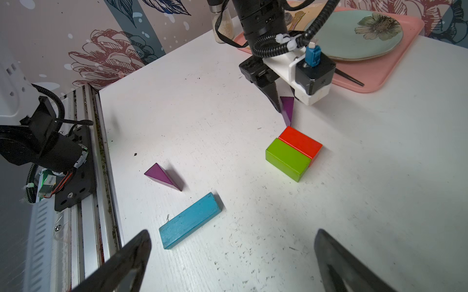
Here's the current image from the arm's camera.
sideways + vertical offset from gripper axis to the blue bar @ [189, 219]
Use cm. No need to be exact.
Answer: Left by 6 cm / down by 11 cm.
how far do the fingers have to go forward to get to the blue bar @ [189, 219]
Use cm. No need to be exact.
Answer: 10 cm.
